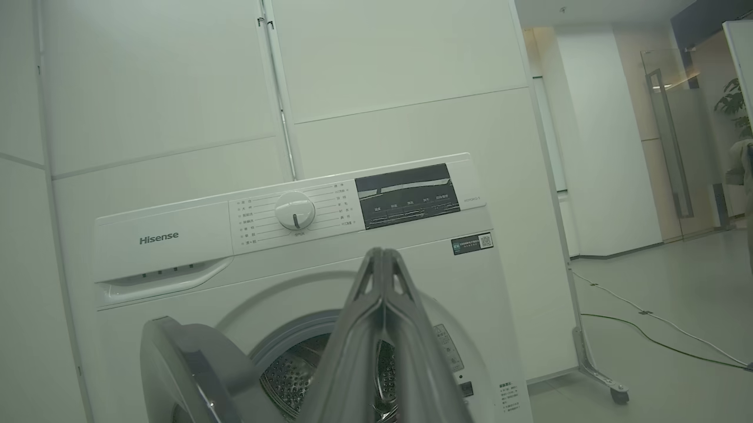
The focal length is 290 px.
the dial est. width: 5.2 centimeters
estimated depth of the dial: 36.2 centimeters
